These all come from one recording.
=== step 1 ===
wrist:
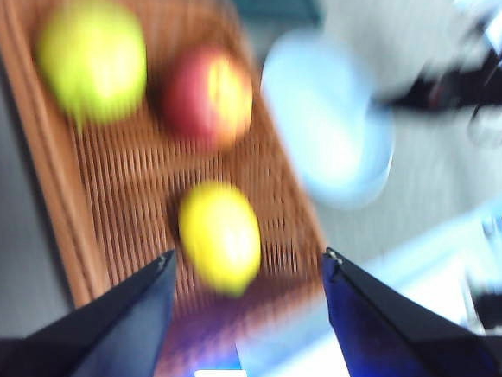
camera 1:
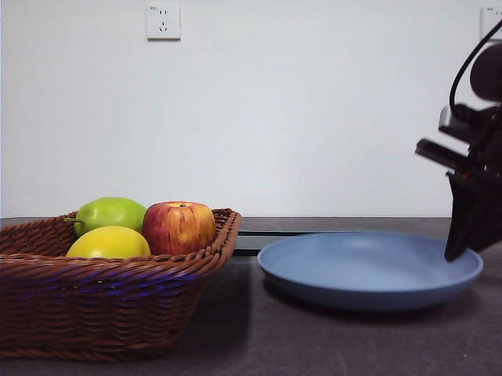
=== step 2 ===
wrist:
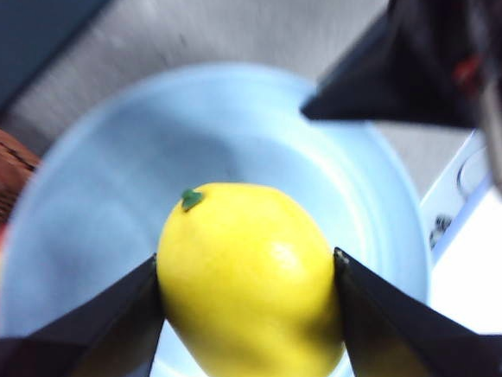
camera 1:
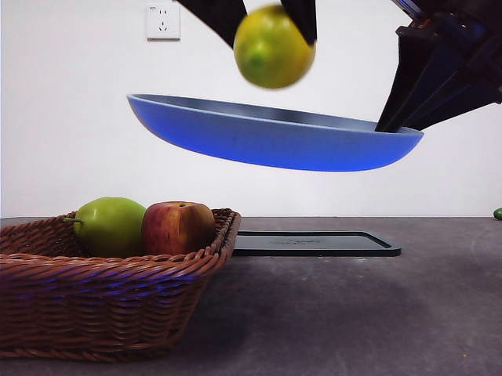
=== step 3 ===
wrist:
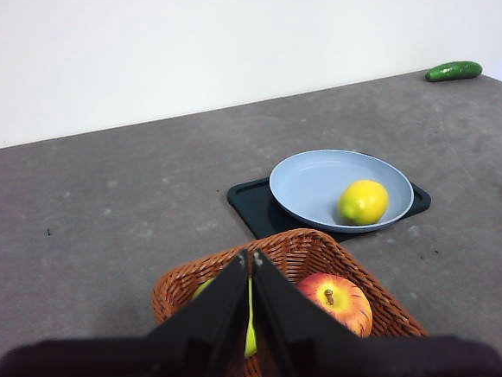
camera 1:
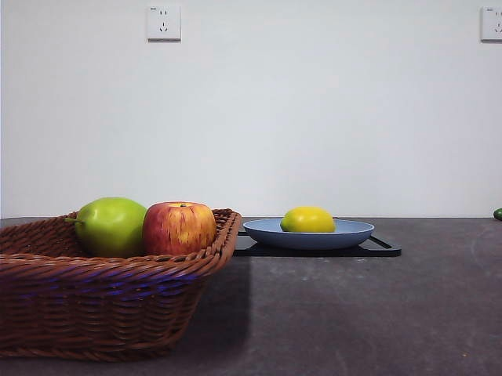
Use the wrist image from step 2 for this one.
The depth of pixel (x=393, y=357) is 8.7 cm.
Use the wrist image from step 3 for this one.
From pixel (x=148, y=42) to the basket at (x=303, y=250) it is 51.4 cm.
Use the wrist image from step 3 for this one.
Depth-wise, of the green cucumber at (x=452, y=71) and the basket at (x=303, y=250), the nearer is the basket.
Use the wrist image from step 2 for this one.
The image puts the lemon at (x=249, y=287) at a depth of 9.9 cm.
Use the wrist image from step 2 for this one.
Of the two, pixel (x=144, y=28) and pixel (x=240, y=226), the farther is pixel (x=144, y=28).
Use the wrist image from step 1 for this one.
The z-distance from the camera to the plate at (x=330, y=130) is 48.4 cm.
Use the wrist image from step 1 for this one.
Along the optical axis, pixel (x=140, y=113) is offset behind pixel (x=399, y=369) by 27.4 cm.
